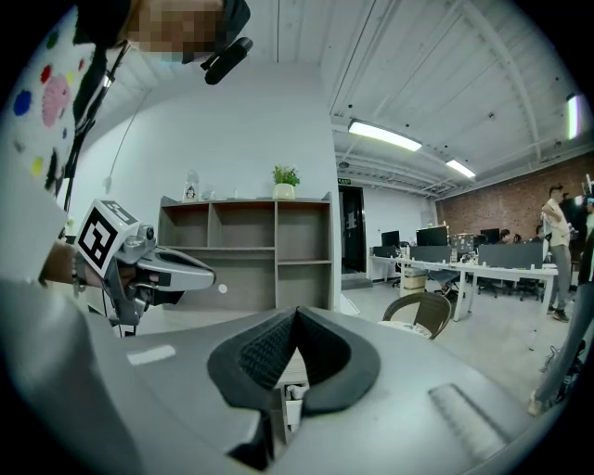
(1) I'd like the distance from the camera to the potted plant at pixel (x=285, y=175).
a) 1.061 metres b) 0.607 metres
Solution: b
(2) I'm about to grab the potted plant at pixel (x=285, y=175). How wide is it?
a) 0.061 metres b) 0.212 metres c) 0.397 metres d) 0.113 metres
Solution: d
